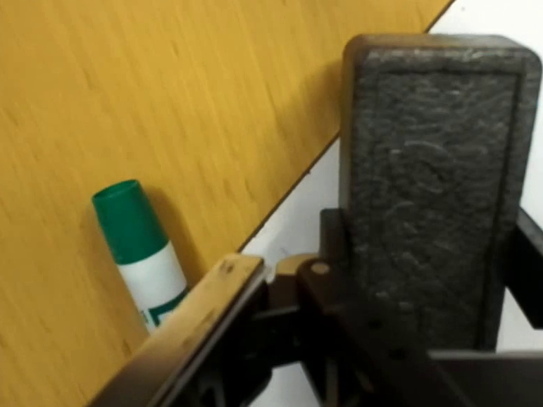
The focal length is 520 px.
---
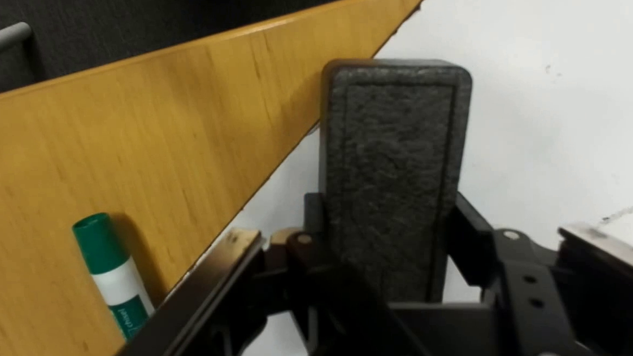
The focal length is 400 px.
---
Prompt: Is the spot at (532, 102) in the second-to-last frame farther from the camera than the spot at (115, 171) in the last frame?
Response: No

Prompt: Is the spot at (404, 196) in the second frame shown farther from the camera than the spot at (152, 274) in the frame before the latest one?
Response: No

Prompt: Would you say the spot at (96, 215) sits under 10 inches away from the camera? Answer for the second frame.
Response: Yes

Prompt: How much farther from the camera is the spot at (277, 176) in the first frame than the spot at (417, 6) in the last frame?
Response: 1.0 inches

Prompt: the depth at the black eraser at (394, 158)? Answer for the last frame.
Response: Around 5.7 inches

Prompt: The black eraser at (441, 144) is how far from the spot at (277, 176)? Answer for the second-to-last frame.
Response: Around 2.6 inches

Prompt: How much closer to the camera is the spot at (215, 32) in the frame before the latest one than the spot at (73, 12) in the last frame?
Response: 28.2 inches

